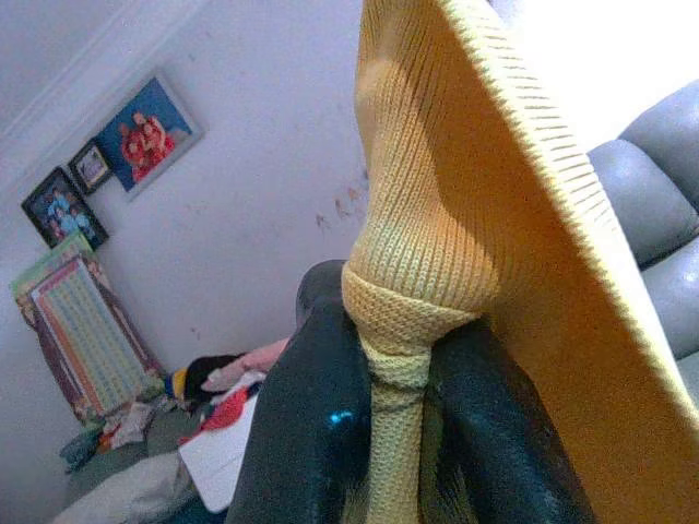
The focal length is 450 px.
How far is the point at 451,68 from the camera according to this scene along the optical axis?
0.06m

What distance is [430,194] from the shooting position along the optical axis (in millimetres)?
68

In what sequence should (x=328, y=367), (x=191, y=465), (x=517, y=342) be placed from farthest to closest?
(x=191, y=465) > (x=517, y=342) > (x=328, y=367)

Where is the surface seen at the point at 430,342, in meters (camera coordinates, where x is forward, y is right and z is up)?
(0.067, 0.012, -0.012)

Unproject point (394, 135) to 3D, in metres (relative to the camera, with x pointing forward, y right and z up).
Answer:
(0.070, 0.007, 0.019)

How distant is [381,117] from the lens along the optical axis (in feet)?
0.23

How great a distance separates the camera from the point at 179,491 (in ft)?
3.52

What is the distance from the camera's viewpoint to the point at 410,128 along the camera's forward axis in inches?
2.72

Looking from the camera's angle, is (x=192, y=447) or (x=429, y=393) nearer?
(x=429, y=393)

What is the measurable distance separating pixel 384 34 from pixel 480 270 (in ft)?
0.13

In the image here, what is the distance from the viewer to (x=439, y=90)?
0.07 metres

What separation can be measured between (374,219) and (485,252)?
0.02 meters

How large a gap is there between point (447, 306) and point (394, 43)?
0.04 m

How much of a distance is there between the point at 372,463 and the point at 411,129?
2.11 inches

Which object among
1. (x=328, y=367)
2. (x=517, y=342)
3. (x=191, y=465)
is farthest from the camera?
(x=191, y=465)

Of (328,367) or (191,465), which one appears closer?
(328,367)

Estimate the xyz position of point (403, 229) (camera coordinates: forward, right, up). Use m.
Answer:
(0.066, 0.008, 0.004)

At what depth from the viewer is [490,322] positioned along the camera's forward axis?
2.99 inches

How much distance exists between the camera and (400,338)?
0.217 feet

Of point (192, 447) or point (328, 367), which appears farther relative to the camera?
point (192, 447)

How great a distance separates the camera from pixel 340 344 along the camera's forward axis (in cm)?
6.4

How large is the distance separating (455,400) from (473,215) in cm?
2.7
